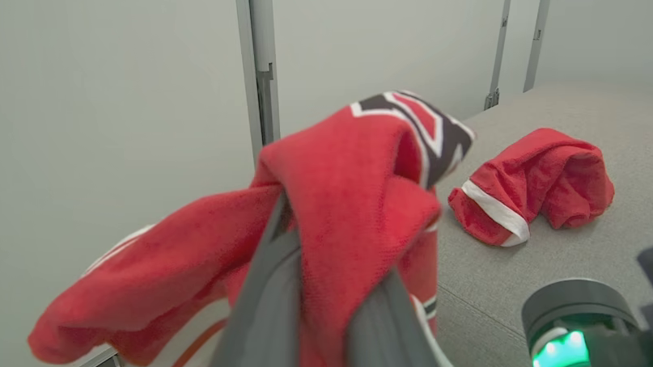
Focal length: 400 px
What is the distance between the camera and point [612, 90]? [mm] 952 mm
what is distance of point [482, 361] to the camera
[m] 0.411 m
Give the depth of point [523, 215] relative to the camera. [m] 0.441 m
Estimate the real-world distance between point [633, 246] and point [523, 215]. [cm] 14.2 cm
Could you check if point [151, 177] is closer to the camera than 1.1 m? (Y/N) Y
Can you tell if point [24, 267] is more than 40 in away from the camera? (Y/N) N
